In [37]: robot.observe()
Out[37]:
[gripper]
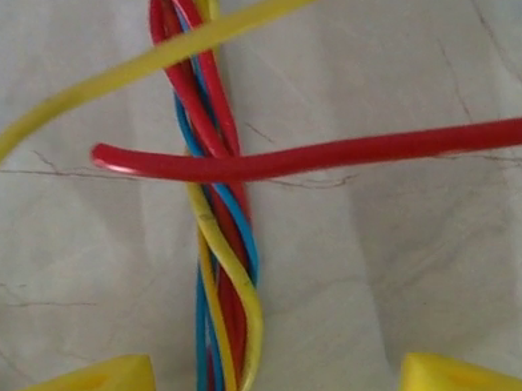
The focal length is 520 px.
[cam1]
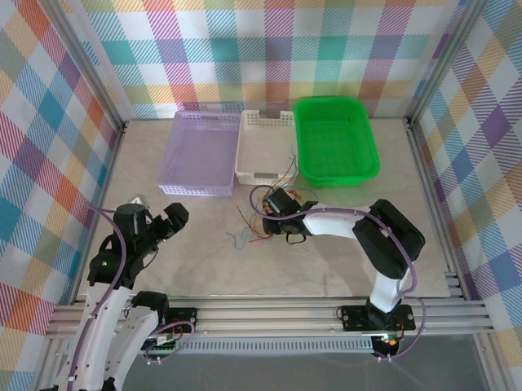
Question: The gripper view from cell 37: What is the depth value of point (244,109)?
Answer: 4.0 in or so.

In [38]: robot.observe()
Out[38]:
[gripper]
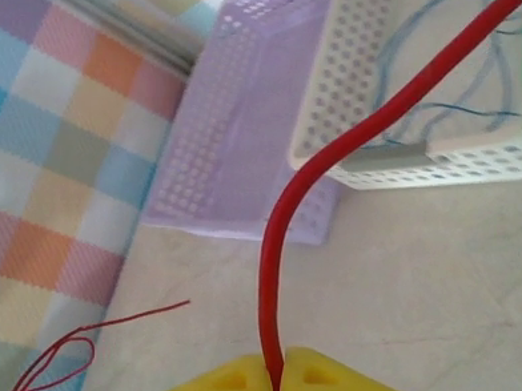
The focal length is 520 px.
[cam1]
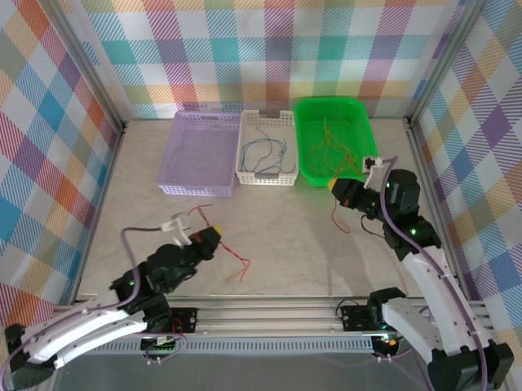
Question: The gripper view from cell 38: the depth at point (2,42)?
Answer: It's roughly 31.5 in from the lens.

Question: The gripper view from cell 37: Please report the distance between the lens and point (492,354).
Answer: The camera is 3.7 in from point (492,354).

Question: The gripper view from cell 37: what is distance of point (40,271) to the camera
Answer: 4.4 in from the camera.

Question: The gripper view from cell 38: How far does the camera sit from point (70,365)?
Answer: Estimated at 32.3 in.

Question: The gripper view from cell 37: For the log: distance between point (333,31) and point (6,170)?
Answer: About 3.0 in apart.

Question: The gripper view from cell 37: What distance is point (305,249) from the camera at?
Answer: 3.9 in from the camera.

